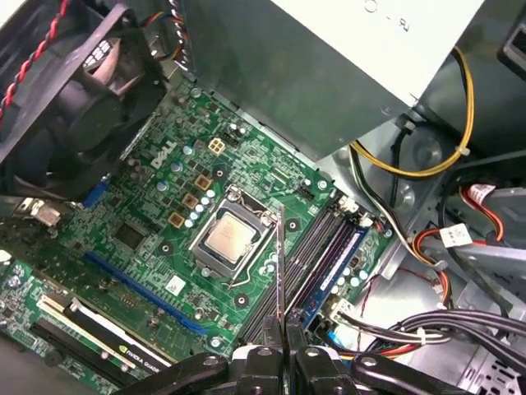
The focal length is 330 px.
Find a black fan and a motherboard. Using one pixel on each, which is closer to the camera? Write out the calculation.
Black fan: pixel (77, 113), depth ≈ 15.0 cm
Motherboard: pixel (154, 271), depth ≈ 26.1 cm
Compare the depths: 15.0 < 26.1
Closer: black fan
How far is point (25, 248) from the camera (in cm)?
19.6
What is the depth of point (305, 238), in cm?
27.5
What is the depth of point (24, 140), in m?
0.122
